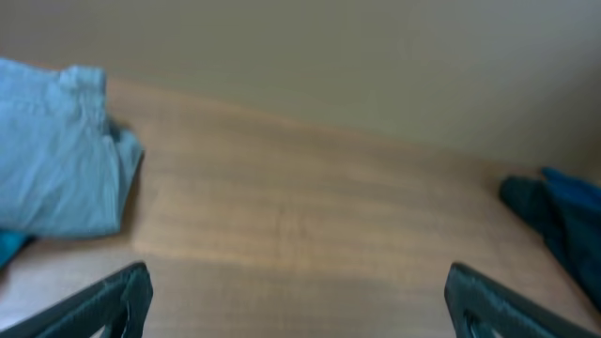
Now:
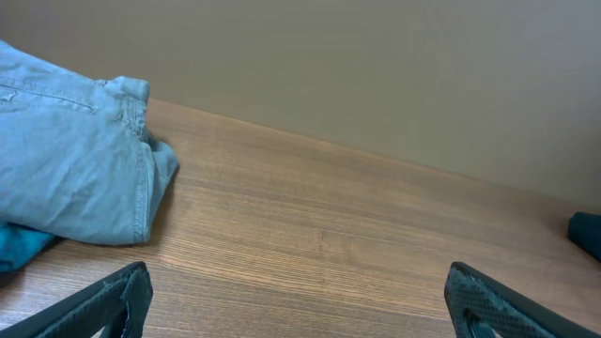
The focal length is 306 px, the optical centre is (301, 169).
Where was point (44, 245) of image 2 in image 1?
[22, 243]
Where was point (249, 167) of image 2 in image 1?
[212, 149]
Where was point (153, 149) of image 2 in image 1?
[116, 141]
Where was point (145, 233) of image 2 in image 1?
[116, 225]
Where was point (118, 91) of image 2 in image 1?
[73, 85]
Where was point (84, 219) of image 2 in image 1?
[57, 219]
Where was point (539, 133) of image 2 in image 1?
[484, 104]
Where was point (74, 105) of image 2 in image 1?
[30, 107]
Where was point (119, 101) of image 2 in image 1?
[76, 97]
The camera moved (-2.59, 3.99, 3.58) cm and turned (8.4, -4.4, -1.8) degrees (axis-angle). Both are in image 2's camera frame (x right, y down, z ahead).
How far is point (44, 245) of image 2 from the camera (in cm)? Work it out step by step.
In image 1: (22, 243)
Lens distortion: small
Corrected for the turn = (22, 243) rotated by (-8.4, 4.4, 1.8) degrees = (49, 278)
Disparity in y = 278 - 245 = 33 px
Pixels from centre = 278 - 169 = 109 px
Depth = (focal length * move down - pixels from centre * move ahead) / disparity = (306 * 3.99 - 109 * 3.58) / 33 = (1220.94 - 390.22) / 33 = 830.72 / 33 = 25.2 cm
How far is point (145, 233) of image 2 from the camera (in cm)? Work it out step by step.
In image 1: (116, 225)
Lens distortion: small
Corrected for the turn = (116, 225) rotated by (-8.4, 4.4, 1.8) degrees = (138, 264)
Disparity in y = 264 - 233 = 31 px
Pixels from centre = 264 - 169 = 95 px
Depth = (focal length * move down - pixels from centre * move ahead) / disparity = (306 * 3.99 - 95 * 3.58) / 31 = (1220.94 - 340.1) / 31 = 880.84 / 31 = 28.4 cm
